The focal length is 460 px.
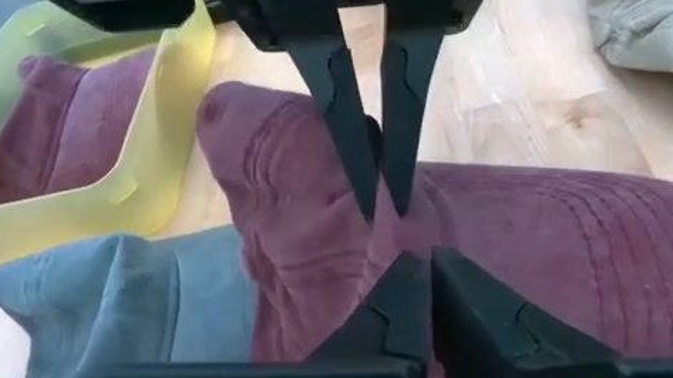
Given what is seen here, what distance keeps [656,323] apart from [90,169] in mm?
334

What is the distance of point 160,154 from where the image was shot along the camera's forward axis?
0.334 metres

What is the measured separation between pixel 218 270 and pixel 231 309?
0.088 ft

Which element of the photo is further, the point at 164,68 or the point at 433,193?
the point at 164,68

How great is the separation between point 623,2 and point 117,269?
0.353 metres

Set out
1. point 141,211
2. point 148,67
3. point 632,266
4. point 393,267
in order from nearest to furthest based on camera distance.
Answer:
point 393,267
point 632,266
point 141,211
point 148,67

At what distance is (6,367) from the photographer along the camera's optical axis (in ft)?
1.018

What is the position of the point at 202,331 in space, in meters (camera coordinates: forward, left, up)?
(0.224, 0.062, -0.067)

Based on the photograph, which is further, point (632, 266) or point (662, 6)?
point (662, 6)

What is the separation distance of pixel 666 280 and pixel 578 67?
235 mm

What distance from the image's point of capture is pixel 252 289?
0.234m

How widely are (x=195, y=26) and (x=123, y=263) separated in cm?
26.0

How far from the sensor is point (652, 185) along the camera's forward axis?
13.0cm

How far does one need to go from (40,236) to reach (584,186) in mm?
327

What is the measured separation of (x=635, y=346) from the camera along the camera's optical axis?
10.3 centimetres

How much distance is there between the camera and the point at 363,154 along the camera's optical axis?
13.0 cm

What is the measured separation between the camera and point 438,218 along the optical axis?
0.435 ft

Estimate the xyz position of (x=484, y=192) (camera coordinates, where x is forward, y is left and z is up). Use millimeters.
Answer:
(142, -47, -1)

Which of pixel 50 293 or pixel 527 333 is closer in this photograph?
pixel 527 333

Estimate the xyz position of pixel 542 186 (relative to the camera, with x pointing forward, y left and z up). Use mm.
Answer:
(140, -65, 1)

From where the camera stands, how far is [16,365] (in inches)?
12.15

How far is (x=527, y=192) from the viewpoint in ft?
0.458

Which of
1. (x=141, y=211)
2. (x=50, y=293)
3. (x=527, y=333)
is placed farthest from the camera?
(x=141, y=211)
